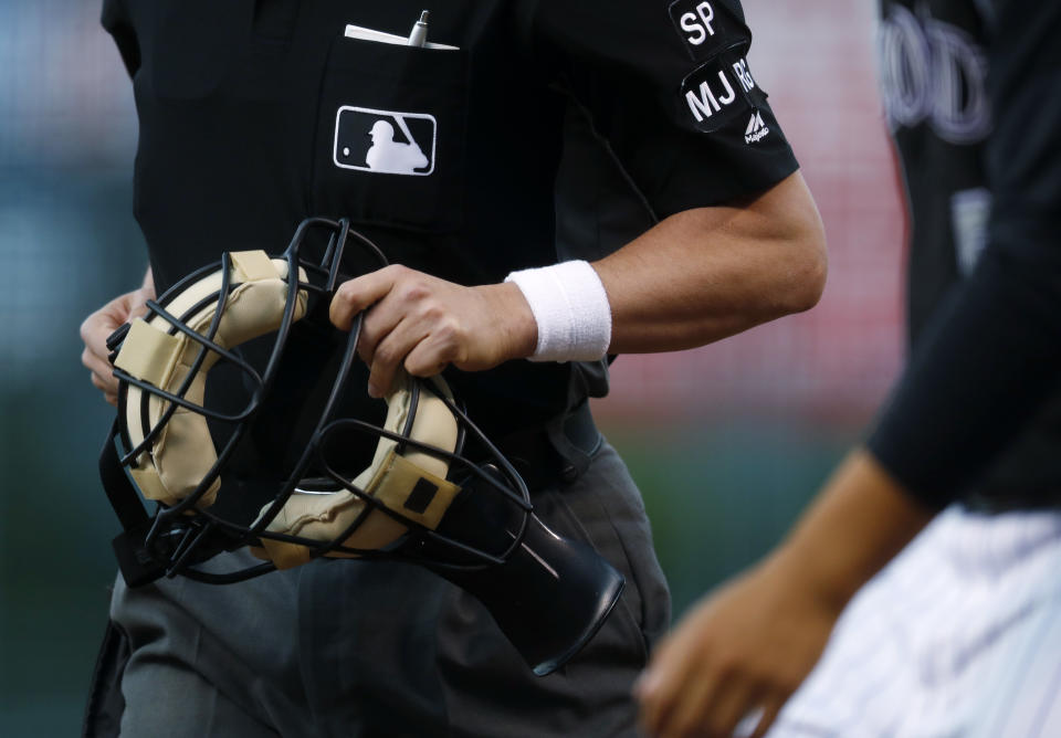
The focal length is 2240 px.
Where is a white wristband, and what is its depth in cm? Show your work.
Pixel: (567, 310)
Edges: (545, 266), (591, 360)
Apparent size = √((591 - 545)² + (360 - 266)²) = 105 px
Actual size ≈ 7.4 cm
Distance = focal length × actual size / apparent size = 2240 × 7.4 / 105 = 157.9 cm
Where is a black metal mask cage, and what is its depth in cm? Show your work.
Pixel: (212, 529)
Edges: (119, 410), (527, 496)
Apparent size = √((527 - 119)² + (496 - 410)²) = 417 px
Actual size ≈ 29.3 cm
Distance = focal length × actual size / apparent size = 2240 × 29.3 / 417 = 157.4 cm
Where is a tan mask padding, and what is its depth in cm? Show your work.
Pixel: (178, 359)
Edges: (140, 489), (253, 251)
Apparent size = √((253 - 140)² + (489 - 251)²) = 263 px
Actual size ≈ 18.2 cm
Distance = focal length × actual size / apparent size = 2240 × 18.2 / 263 = 155.0 cm
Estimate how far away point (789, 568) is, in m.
1.184
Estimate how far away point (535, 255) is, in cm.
168.7
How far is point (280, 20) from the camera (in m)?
1.666
